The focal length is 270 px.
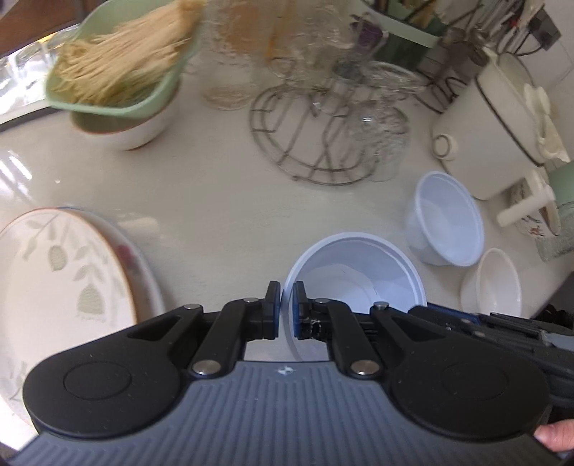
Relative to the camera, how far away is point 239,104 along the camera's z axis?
303mm

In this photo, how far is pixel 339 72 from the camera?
0.875 feet

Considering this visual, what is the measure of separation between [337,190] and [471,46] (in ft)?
1.246

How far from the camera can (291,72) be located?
0.834 ft

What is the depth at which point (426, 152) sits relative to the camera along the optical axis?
1.204ft

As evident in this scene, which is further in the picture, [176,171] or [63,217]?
[176,171]

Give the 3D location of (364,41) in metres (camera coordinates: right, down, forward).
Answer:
(0.095, -0.226, 0.265)

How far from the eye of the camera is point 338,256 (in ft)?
0.706

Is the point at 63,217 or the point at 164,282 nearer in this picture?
the point at 63,217

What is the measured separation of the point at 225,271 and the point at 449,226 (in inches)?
11.49

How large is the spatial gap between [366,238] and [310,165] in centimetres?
12.3

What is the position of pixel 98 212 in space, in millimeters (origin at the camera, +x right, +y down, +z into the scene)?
(-187, -13, 220)

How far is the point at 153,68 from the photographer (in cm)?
15.5

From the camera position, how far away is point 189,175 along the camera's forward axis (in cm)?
25.8

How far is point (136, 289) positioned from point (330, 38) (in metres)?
0.286

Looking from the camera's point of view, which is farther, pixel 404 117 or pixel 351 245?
pixel 404 117

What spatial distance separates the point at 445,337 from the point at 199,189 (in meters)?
0.241

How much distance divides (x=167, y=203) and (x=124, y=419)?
0.229 meters

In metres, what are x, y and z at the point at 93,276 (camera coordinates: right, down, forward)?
(-0.154, 0.041, 0.171)

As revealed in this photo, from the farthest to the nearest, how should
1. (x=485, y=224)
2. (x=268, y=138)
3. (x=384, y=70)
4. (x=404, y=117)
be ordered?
(x=485, y=224)
(x=268, y=138)
(x=404, y=117)
(x=384, y=70)

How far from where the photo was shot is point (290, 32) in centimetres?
23.8

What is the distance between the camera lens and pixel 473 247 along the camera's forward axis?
0.894ft

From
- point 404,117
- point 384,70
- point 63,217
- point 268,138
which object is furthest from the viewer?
point 268,138
